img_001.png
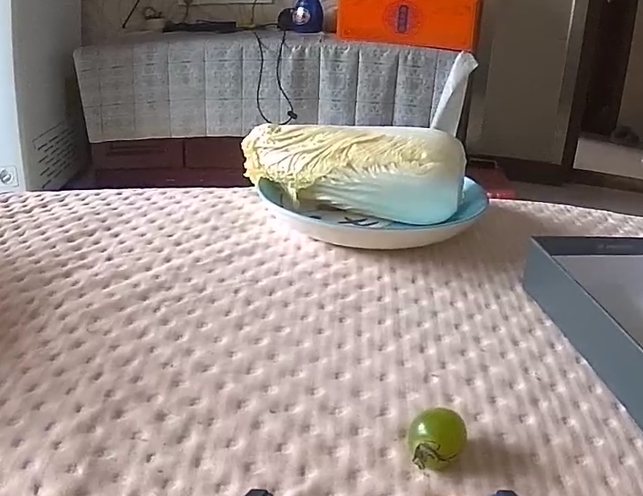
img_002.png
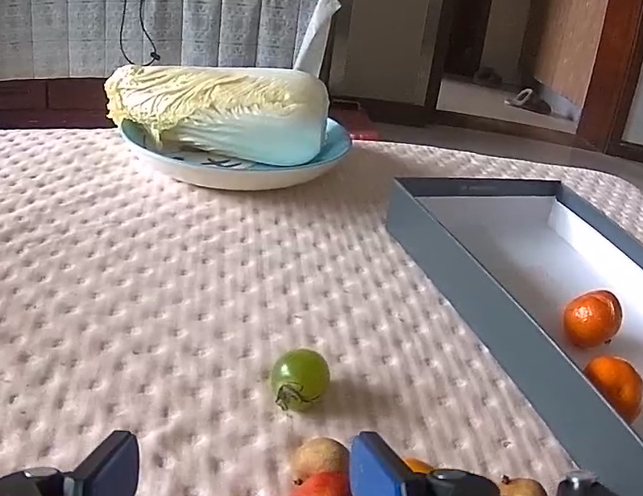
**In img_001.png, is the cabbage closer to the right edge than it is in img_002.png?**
yes

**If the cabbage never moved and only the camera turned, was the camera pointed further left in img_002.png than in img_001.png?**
no

